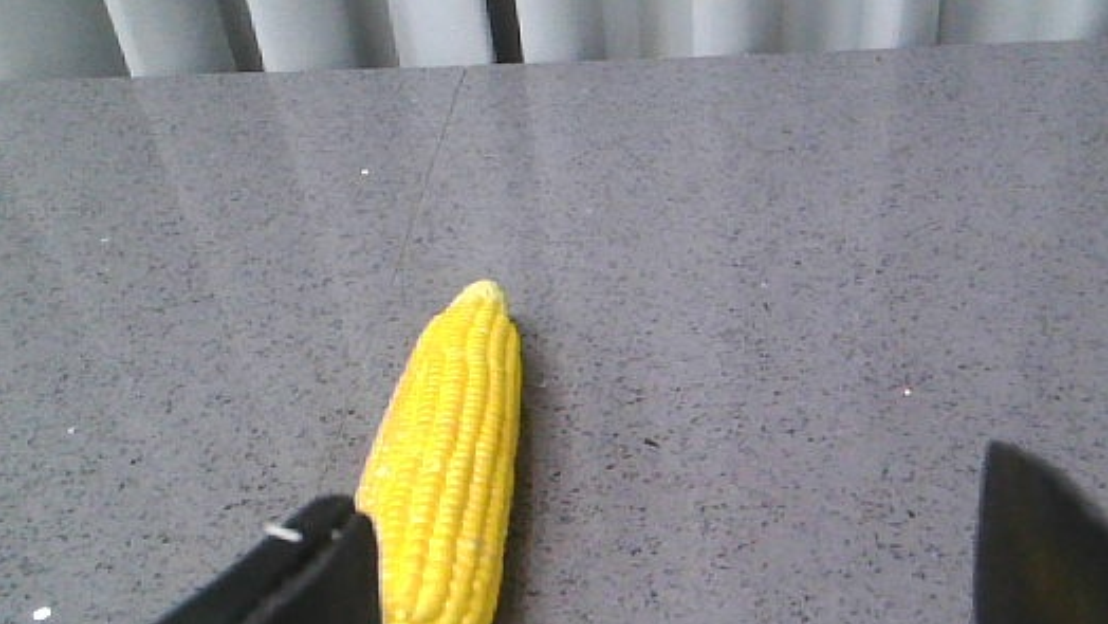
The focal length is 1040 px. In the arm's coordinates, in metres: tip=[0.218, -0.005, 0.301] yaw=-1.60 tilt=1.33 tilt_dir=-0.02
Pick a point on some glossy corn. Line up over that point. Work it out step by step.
Glossy corn: at (438, 483)
Going straight down, the gripper lands: below the picture
Gap right in the picture ≈ -0.086 m
Gap up in the picture ≈ 0.157 m
Picture right, in the arm's axes = (cos(yaw), sin(yaw)) = (cos(-1.60), sin(-1.60)) = (-0.029, -1.000)
Picture up, in the arm's axes = (-sin(yaw), cos(yaw)) = (1.000, -0.029)
Move = gap right × picture right + gap up × picture up = -0.086 × (-0.029, -1.000) + 0.157 × (1.000, -0.029) = (0.159, 0.081) m
Target = tip + move = (0.218, -0.005) + (0.159, 0.081) = (0.377, 0.076) m
Length of the move = √(0.159² + 0.081²) = 0.178 m
Lined up before moving (within 0.02 m)? 0.178 ≥ 0.02, so no
